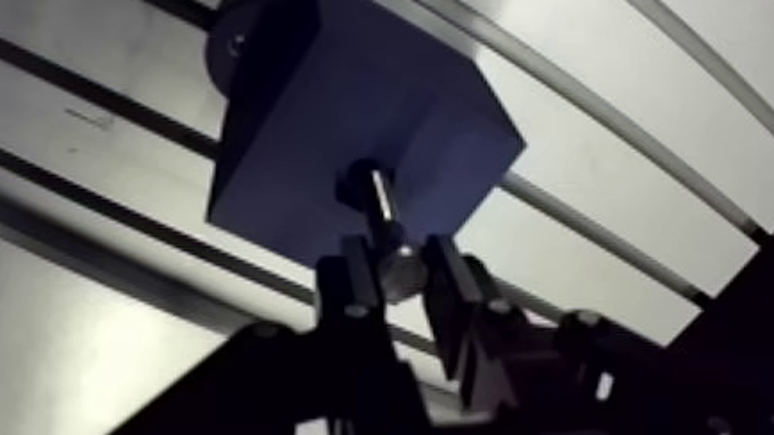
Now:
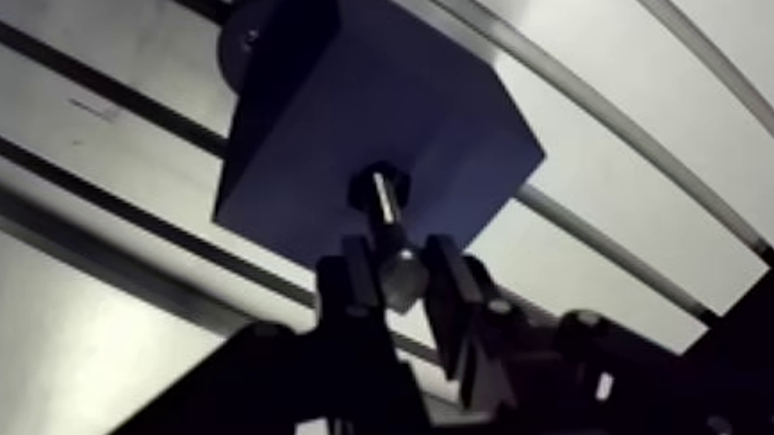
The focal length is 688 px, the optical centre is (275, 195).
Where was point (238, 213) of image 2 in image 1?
[230, 212]
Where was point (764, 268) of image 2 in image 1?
[754, 248]
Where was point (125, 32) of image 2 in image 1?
[115, 42]
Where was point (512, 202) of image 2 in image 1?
[496, 190]
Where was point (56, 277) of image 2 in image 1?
[57, 282]
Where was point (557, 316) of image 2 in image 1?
[550, 303]
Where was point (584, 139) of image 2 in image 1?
[565, 127]
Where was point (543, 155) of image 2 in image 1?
[523, 144]
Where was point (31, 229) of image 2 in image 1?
[30, 236]
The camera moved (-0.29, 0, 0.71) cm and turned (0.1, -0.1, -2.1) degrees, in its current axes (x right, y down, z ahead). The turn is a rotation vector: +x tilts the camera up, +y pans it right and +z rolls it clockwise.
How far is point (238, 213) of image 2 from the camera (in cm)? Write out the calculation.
In image 1: (230, 212)
Lens distortion: small
Without the rotation = (230, 212) rotated by (-0.1, 0.1, 2.1) degrees = (231, 212)
Shift in x = 231 - 238 = -7 px, too small to triangulate
Estimated depth ≈ 20.7 cm
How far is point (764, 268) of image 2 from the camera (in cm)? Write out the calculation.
In image 1: (754, 248)
Lens distortion: too large to triangulate
Estimated depth ≈ 29.9 cm
